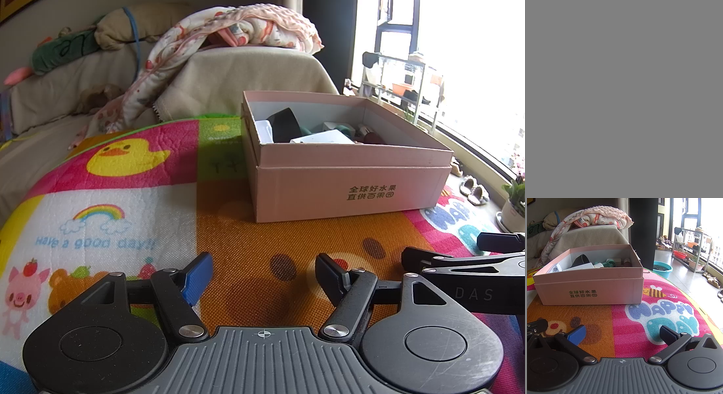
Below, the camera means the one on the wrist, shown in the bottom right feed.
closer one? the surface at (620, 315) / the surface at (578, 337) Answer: the surface at (578, 337)
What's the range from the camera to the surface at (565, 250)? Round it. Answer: about 41 centimetres
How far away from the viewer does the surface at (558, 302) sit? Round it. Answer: about 19 centimetres
